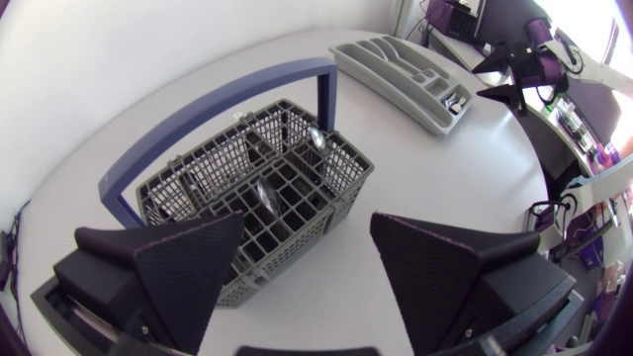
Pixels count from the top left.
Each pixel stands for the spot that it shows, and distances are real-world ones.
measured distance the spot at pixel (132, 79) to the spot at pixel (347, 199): 596 mm
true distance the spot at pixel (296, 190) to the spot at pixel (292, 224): 31 mm
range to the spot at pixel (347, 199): 212 mm
